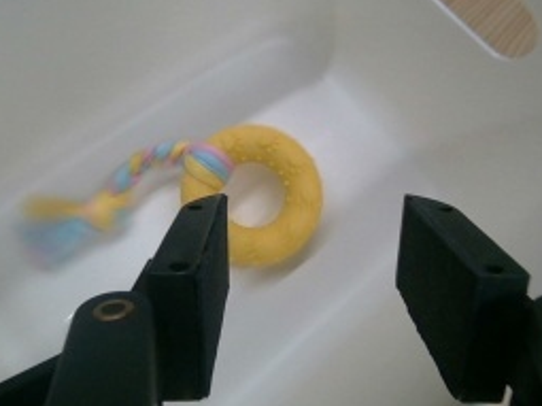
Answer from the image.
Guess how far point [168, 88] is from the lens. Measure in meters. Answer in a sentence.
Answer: From where the picture was taken, point [168, 88] is about 0.253 meters away.
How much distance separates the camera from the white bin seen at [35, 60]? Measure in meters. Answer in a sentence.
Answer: In camera coordinates, the white bin seen at [35, 60] has a depth of 0.187 meters.
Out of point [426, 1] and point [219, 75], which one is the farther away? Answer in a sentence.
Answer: Out of point [426, 1] and point [219, 75], the one further from the camera is point [219, 75].
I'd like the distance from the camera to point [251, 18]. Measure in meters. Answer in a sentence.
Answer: Point [251, 18] lies at roughly 0.257 meters from the camera.
